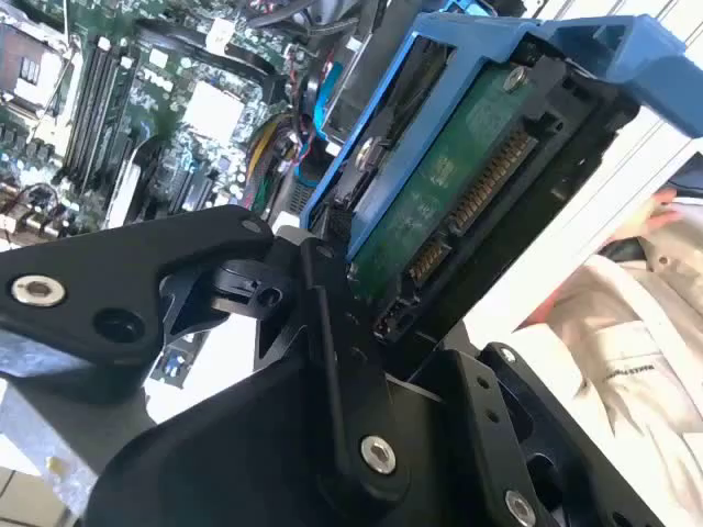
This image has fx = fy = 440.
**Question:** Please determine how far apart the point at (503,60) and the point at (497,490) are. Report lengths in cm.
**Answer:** About 9.2 centimetres.

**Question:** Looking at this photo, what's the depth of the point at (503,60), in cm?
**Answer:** About 10.3 centimetres.

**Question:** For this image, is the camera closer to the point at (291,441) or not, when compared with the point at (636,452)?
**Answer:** Yep.

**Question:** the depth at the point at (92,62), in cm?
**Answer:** About 37.7 centimetres.

